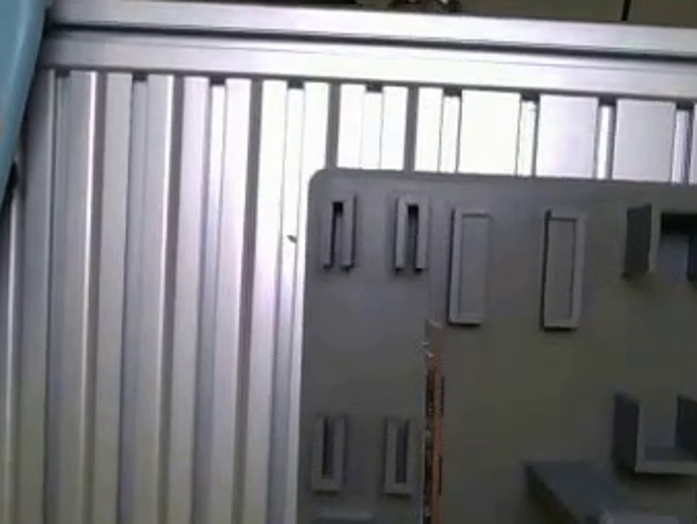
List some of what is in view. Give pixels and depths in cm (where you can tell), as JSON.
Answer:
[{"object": "ram", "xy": [432, 456]}, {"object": "holder plate", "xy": [528, 372], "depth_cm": 40.9}]

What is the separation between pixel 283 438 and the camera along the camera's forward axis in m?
0.419

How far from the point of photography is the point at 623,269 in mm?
407

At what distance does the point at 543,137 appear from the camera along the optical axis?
421 millimetres

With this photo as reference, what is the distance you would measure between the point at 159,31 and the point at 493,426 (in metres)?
0.264

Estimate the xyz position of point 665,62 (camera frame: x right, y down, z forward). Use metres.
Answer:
(0.162, -0.101, 0.426)

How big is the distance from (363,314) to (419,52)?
13.6 cm

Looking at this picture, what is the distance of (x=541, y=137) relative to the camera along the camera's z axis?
1.380ft

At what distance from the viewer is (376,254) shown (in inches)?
16.28

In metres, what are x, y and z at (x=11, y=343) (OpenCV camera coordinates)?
(-0.176, 0.043, 0.426)

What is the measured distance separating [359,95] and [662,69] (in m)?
0.156

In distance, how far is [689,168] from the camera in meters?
0.419

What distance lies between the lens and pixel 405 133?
16.73 inches

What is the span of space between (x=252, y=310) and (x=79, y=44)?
0.528ft

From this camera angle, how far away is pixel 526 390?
40.9cm
